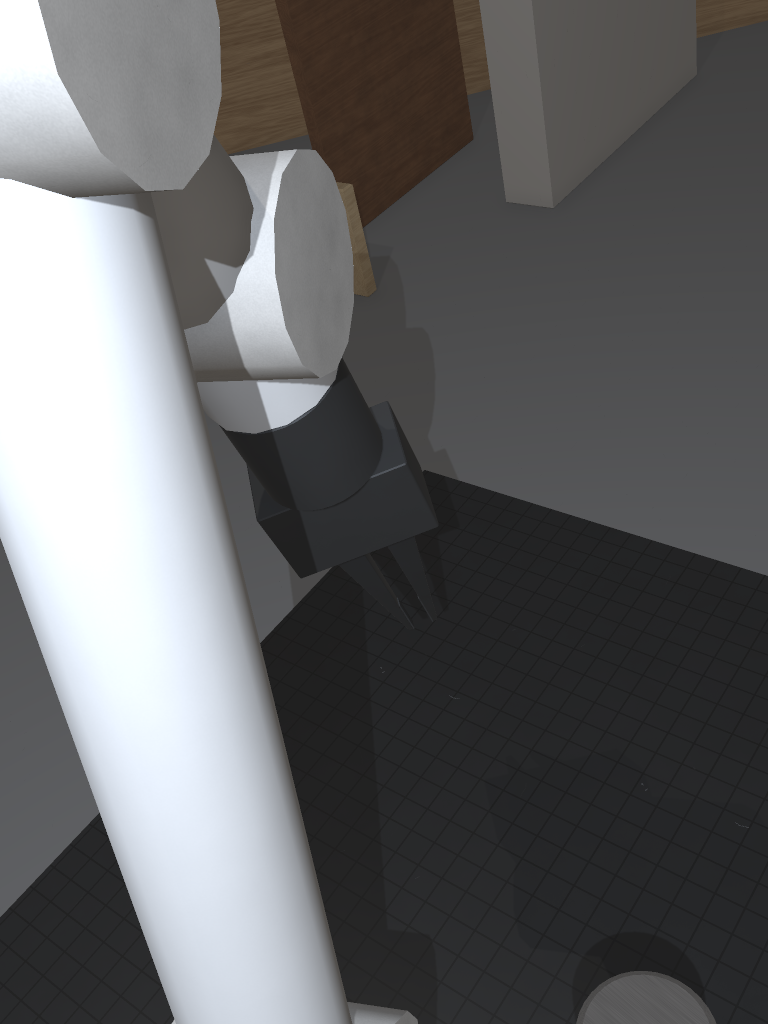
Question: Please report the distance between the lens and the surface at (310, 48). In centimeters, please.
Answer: 271.1

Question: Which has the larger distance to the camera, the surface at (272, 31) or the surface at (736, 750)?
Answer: surface at (272, 31)

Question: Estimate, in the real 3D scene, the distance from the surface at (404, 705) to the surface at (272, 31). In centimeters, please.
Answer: 308.8

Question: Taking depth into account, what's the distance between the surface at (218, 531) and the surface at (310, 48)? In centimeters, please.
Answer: 262.8

